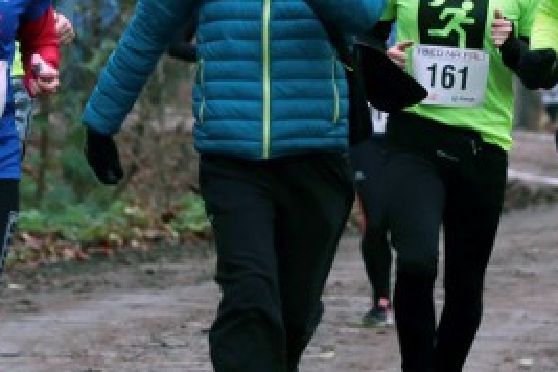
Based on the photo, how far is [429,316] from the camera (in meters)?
16.6

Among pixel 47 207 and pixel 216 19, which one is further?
pixel 47 207

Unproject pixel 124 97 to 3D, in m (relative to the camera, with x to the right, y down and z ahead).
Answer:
(-0.49, -0.28, 14.50)

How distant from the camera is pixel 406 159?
648 inches

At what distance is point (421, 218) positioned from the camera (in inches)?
638

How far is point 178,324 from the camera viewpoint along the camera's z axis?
2475 centimetres

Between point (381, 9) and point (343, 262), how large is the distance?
762 inches

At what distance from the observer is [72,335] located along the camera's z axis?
23.4 meters

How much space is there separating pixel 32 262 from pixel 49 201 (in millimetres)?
6150

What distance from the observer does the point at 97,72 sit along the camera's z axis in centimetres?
3718

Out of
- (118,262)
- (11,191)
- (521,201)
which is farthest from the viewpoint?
(521,201)

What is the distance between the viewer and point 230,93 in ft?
46.5

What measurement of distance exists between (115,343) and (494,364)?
191 cm

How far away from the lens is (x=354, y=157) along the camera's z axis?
20.7m

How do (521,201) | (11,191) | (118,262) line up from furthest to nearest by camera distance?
(521,201), (118,262), (11,191)

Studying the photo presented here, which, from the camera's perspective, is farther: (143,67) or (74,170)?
(74,170)

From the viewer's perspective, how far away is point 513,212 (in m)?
46.7

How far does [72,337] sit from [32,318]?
5.97 ft

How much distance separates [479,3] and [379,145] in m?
0.80

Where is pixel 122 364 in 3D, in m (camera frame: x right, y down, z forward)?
(-0.72, 0.83, 21.01)

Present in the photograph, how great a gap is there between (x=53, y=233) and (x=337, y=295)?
22.5 ft

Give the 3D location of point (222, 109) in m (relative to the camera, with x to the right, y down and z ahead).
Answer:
(-0.18, -0.24, 14.19)
